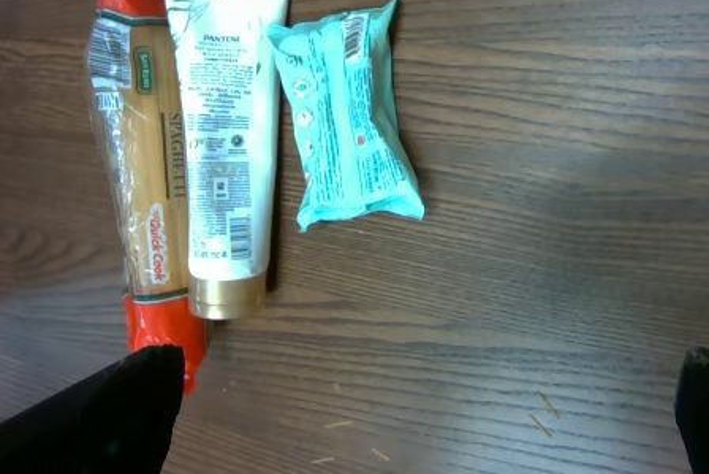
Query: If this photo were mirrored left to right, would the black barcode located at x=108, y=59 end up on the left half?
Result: No.
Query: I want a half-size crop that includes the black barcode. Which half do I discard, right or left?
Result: Right.
